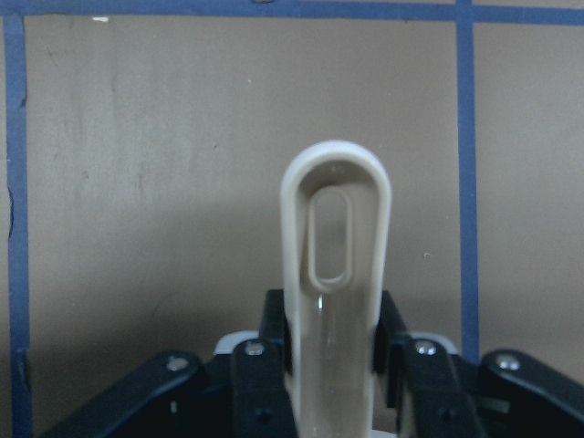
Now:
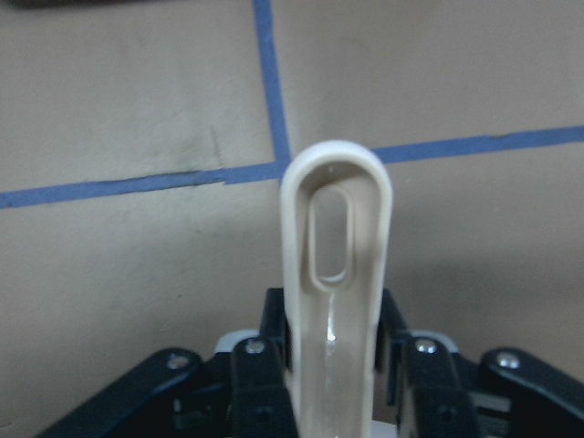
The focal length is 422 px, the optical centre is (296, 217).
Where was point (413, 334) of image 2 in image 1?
on the gripper
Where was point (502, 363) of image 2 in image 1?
on the gripper
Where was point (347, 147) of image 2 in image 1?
moved
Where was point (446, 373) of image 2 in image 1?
on the gripper
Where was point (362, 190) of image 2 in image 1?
moved
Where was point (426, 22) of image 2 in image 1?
out of view
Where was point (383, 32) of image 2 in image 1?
out of view
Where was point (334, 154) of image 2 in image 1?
moved
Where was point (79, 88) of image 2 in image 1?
out of view
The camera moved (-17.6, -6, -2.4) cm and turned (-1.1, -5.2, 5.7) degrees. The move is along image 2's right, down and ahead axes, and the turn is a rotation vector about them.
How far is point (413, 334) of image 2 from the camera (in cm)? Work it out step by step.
Same point in image 1: it moves with the camera, so can't triangulate
Depth by eye ~ 12.0 cm
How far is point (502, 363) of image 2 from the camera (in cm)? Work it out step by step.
Same point in image 1: it moves with the camera, so can't triangulate
Depth by eye ~ 10.4 cm
